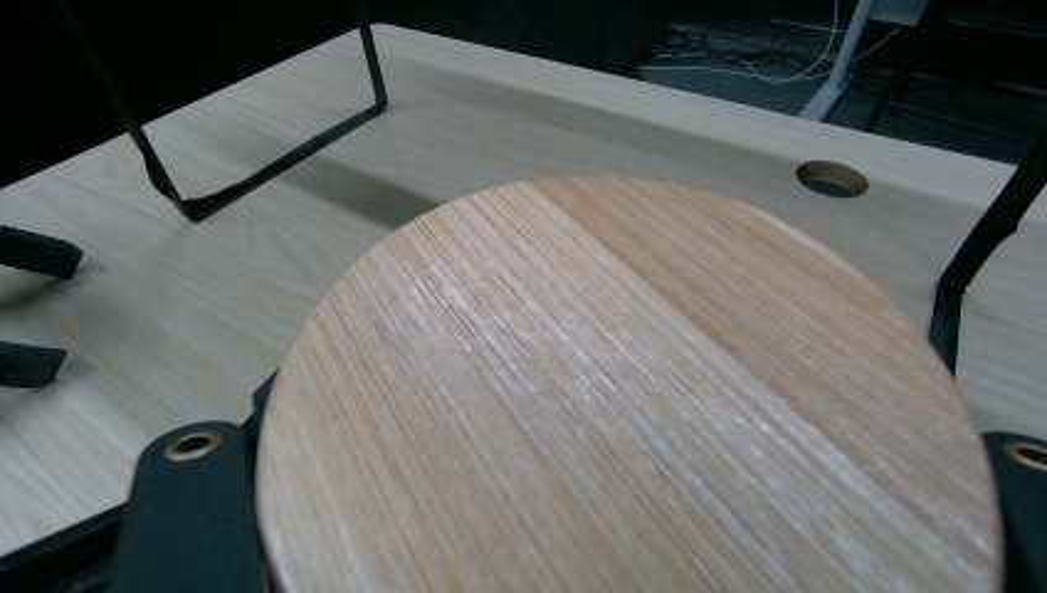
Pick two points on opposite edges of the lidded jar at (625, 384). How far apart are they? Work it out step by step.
Actual span ~ 8.6 cm
Edges: (277, 384), (954, 384)
Span in pixels = 954 - 277 = 677 px
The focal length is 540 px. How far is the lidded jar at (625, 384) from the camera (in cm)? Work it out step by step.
Depth = focal length * actual span / span in pixels = 540 * 8.6 / 677 = 6.9 cm
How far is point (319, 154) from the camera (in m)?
0.443
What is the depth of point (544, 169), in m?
0.416
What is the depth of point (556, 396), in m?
0.068
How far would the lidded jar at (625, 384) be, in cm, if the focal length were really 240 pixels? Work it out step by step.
Depth = focal length * actual span / span in pixels = 240 * 8.6 / 677 = 3.0 cm
